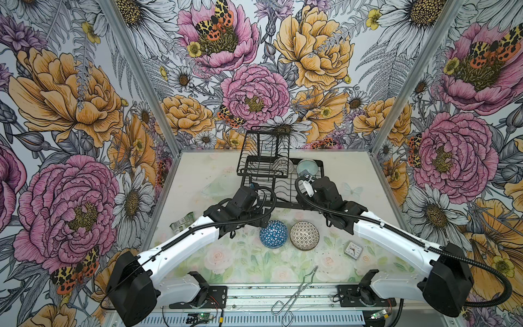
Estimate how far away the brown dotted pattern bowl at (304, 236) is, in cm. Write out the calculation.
Real size ≈ 12.2 cm
Opposite edges: (289, 236), (319, 236)
Size in pixels = 319 − 289 = 30 px
Focal length ≈ 210 px
Depth = focal length × real size ÷ size in pixels = 210 × 12.2 ÷ 30 = 85.4 cm
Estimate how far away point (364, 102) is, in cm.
103.9
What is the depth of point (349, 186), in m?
1.07
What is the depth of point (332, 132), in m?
1.19
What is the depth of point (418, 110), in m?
0.92
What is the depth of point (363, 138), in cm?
122.7
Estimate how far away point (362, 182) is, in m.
1.10
